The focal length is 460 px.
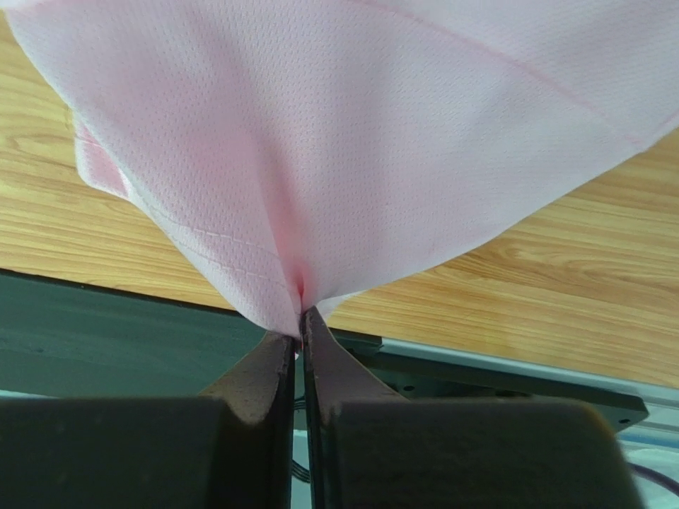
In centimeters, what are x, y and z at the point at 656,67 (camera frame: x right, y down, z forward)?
(8.8, -5.2, 13.3)

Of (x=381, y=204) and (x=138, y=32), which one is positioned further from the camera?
(x=381, y=204)

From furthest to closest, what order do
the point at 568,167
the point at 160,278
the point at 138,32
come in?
1. the point at 160,278
2. the point at 568,167
3. the point at 138,32

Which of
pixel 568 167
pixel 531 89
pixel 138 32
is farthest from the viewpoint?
pixel 568 167

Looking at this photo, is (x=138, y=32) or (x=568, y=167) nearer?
(x=138, y=32)

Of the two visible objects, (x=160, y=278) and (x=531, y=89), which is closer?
(x=531, y=89)

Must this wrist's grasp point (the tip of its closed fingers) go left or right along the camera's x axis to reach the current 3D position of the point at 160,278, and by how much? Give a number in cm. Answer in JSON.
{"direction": "left", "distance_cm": 6.7}

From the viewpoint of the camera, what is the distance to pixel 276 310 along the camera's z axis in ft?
0.457

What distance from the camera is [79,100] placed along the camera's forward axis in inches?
4.92

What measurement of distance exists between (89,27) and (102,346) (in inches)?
6.71

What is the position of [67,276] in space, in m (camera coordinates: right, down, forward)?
(-0.123, 0.010, 0.196)

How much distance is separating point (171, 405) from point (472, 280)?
183mm

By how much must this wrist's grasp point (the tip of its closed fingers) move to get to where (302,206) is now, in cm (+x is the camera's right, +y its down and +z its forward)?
(0.0, -3.2, 0.1)

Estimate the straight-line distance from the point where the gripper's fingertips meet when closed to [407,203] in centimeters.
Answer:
5.1

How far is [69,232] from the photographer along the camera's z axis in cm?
17.5

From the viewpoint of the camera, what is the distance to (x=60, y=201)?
0.163 m

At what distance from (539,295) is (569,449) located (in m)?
0.194

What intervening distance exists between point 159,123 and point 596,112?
131 millimetres

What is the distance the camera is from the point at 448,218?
0.170 meters

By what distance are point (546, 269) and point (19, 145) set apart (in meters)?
0.206

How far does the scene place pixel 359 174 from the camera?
15.0cm

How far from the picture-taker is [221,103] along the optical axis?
0.130 metres

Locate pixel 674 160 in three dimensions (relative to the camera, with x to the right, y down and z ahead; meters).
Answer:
(0.110, -0.031, 0.158)

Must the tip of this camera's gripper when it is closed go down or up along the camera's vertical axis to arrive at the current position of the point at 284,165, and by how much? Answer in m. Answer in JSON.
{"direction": "up", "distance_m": 0.045}

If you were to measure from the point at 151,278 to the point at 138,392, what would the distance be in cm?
11.0

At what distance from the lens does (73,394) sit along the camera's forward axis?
0.278 m

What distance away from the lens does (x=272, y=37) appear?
0.395 ft
